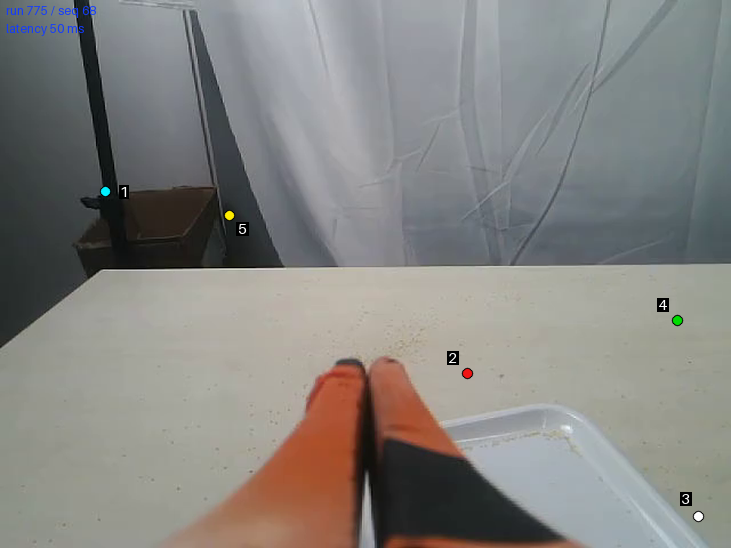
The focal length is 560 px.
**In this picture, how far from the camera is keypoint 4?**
Approximately 57.3 cm.

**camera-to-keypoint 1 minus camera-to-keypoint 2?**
40.2 cm behind.

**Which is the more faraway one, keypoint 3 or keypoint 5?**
Keypoint 5, by depth.

